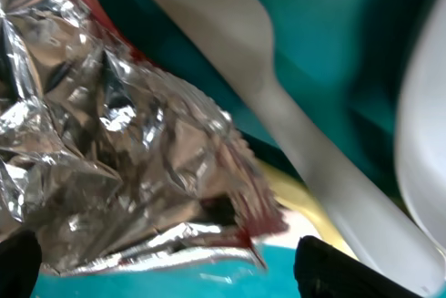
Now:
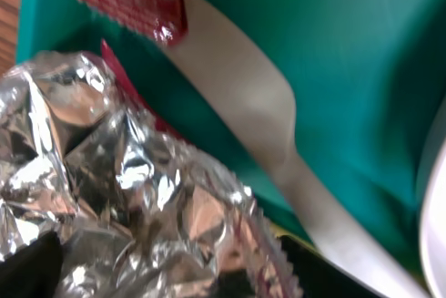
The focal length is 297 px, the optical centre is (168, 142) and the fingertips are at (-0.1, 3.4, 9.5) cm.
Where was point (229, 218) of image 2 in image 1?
[210, 145]
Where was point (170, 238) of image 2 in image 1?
[156, 174]
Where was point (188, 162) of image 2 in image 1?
[169, 95]
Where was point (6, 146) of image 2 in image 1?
out of view
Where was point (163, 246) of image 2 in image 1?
[150, 182]
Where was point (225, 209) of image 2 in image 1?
[206, 137]
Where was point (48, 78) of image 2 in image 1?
[21, 14]
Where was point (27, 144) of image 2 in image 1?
[8, 85]
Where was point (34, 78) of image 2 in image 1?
[5, 13]
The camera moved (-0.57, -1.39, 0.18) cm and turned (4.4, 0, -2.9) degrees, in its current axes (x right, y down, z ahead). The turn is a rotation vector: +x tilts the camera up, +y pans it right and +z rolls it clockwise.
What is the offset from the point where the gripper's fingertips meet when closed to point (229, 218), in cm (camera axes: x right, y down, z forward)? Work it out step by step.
In image 1: (210, 145)
Lens distortion: small
Corrected for the turn = (210, 145) rotated by (-4.4, 0, 2.9) degrees = (209, 170)
Disparity in y = 170 - 218 = -48 px
Pixels from centre = 170 - 142 = 28 px
Depth = (focal length · move down - pixels from centre · move ahead) / disparity = (297 · (-1.39) - 28 · 0.18) / (-48) = (-412.83 - 5.04) / (-48) = -417.87 / (-48) = 8.7 cm
Right of the camera = (x - centre x) · depth / focal length = (229 - 168) · 8.7 / 297 = 1.8 cm
Down from the camera = (y - centre y) · depth / focal length = (218 - 142) · 8.7 / 297 = 2.2 cm
From the fingertips = (right, down, depth) - fingertips = (1.8, 2.2, 8.7) - (-0.1, 3.4, 9.5) = (1.9, -1.2, -0.8) cm
Is that point where the fingertips would close? maybe
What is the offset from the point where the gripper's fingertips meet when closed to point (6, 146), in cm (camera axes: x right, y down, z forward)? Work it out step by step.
In image 1: out of view, so can't triangulate
Depth ≈ 8.3 cm
Right of the camera = (x - centre x) · depth / focal length = (6 - 168) · 8.3 / 297 = -4.5 cm
Down from the camera = (y - centre y) · depth / focal length = (146 - 142) · 8.3 / 297 = 0.1 cm
From the fingertips = (right, down, depth) - fingertips = (-4.5, 0.1, 8.3) - (-0.1, 3.4, 9.5) = (-4.4, -3.3, -1.2) cm
Is that point where the fingertips would close? no
